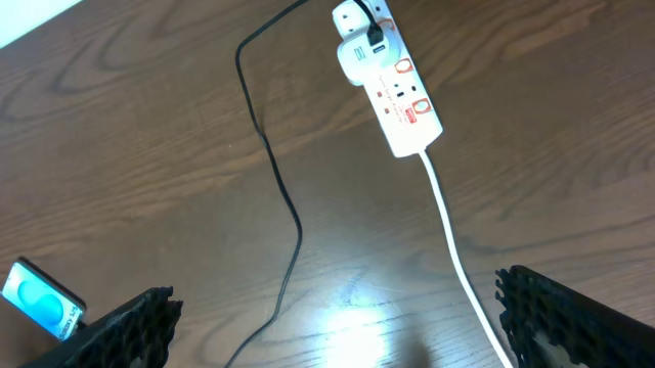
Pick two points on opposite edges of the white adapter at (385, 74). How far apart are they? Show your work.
Real size: about 6.6 cm
Endpoints: (363, 85), (414, 62)
Size in the image = sqrt((414 - 363)^2 + (85 - 62)^2) = 56 px
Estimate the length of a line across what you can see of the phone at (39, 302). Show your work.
Real size: about 7.2 cm
Endpoints: (29, 316), (56, 281)
Size in the image = sqrt((56 - 29)^2 + (316 - 281)^2) = 44 px
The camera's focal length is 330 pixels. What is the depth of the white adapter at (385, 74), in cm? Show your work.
Depth = focal length * real size / size in the image = 330 * 6.6 / 56 = 38.9 cm
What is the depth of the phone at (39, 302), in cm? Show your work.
Depth = focal length * real size / size in the image = 330 * 7.2 / 44 = 54.0 cm
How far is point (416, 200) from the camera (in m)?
0.421
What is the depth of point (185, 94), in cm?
47.8
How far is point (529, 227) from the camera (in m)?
0.396
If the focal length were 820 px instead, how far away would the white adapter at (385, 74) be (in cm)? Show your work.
Depth = focal length * real size / size in the image = 820 * 6.6 / 56 = 96.6 cm
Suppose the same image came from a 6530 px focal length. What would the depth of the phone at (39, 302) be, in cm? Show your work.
Depth = focal length * real size / size in the image = 6530 * 7.2 / 44 = 1068.5 cm
